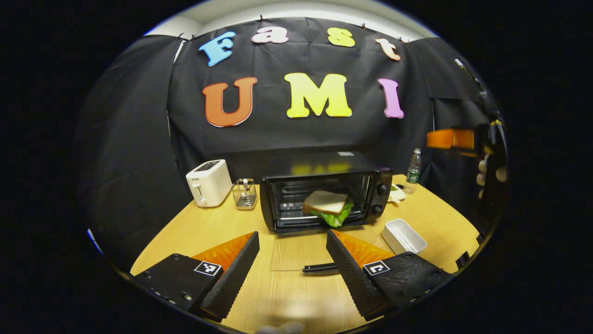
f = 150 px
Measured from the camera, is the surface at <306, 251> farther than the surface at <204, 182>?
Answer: No
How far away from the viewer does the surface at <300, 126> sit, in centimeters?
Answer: 65.1
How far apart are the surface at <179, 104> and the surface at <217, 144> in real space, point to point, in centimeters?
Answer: 38.3
